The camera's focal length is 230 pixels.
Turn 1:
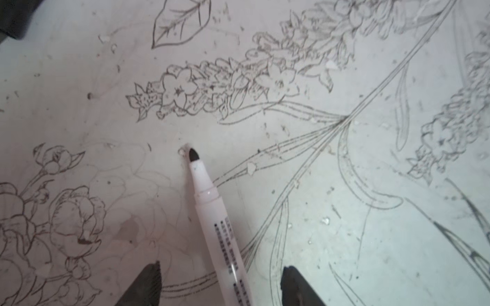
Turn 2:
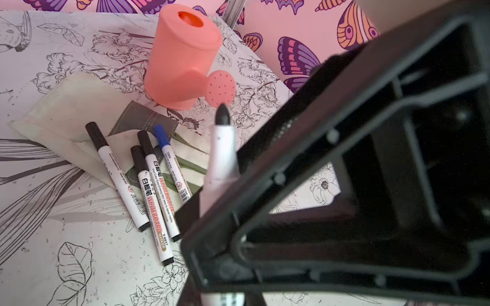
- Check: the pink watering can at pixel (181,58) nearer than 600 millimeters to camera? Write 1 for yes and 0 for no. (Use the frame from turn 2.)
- 1
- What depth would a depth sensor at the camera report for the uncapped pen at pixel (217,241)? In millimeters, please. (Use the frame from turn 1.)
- Approximately 107 millimeters
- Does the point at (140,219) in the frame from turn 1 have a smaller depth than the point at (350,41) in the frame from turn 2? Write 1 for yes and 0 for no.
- 1
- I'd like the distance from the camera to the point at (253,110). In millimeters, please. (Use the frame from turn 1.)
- Approximately 126 millimeters
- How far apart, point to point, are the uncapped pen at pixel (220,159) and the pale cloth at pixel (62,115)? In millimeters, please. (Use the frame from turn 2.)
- Approximately 294 millimeters
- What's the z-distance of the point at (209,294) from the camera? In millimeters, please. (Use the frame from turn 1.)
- Approximately 117 millimeters
